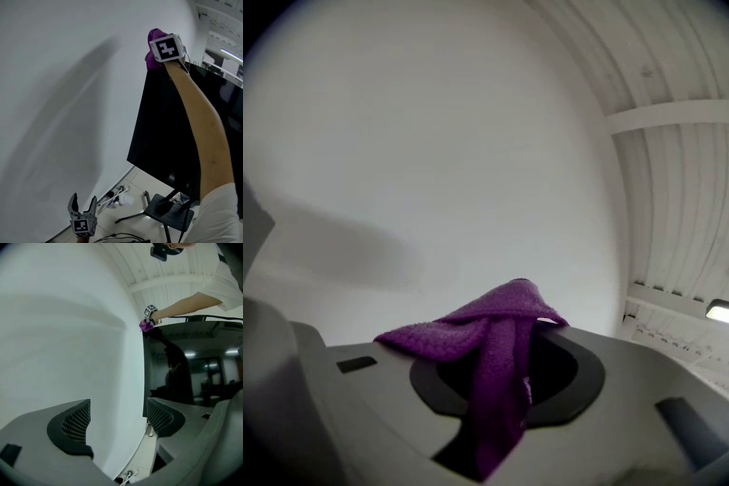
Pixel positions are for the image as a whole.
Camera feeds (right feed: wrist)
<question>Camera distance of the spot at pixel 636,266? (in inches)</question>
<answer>Roughly 40.9in.</answer>
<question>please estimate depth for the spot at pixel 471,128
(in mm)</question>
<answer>Roughly 233mm.</answer>
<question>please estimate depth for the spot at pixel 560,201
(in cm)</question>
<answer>Roughly 34.8cm.</answer>
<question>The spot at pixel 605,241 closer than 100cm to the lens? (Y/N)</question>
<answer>Y.</answer>
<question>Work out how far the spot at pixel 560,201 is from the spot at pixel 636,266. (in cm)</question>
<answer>Roughly 161.7cm.</answer>
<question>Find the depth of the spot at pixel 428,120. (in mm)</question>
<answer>Roughly 203mm.</answer>
